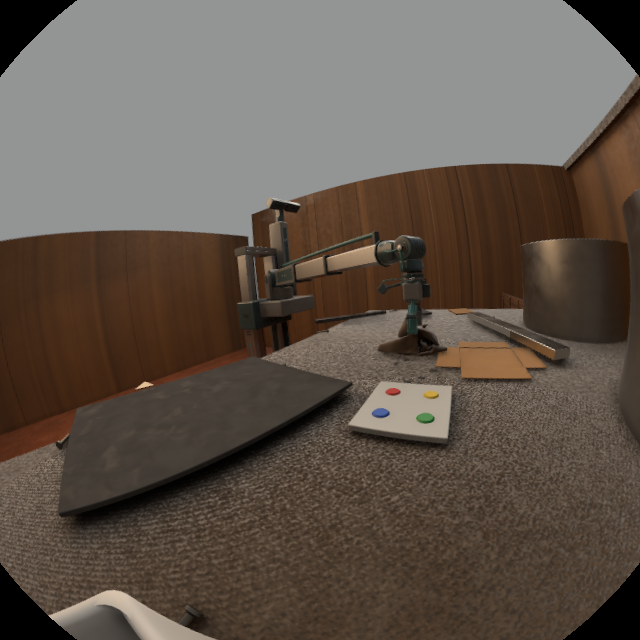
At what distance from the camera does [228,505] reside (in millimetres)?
189

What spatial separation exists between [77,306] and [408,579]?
10.748 feet

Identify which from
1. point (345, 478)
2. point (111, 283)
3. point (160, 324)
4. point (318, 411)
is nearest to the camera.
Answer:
point (345, 478)

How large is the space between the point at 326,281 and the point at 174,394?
2.953m

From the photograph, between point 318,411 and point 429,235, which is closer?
point 318,411

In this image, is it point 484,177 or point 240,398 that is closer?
point 240,398

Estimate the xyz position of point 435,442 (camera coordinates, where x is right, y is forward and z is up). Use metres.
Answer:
(0.146, 0.256, -0.155)

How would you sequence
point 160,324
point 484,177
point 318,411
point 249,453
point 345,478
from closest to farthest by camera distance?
1. point 345,478
2. point 249,453
3. point 318,411
4. point 484,177
5. point 160,324

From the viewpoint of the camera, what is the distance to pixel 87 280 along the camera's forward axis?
1.850 meters

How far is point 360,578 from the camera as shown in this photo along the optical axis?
10.6cm

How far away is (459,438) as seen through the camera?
0.259m

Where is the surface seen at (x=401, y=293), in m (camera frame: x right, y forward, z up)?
(0.977, 2.782, 0.318)

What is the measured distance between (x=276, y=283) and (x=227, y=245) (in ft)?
9.438

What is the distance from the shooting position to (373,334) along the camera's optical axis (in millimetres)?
912

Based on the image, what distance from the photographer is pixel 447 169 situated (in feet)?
7.142

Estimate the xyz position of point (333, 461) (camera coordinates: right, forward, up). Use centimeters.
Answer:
(1.7, 26.1, -17.3)

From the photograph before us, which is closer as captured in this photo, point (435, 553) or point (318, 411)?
point (435, 553)

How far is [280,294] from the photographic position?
4.629ft

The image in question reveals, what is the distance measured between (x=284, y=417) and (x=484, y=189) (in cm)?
302.0

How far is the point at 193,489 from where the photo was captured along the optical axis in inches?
8.10

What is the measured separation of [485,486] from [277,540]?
8.33 inches

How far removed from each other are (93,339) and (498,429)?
333.7cm

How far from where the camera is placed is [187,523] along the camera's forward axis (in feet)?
0.508
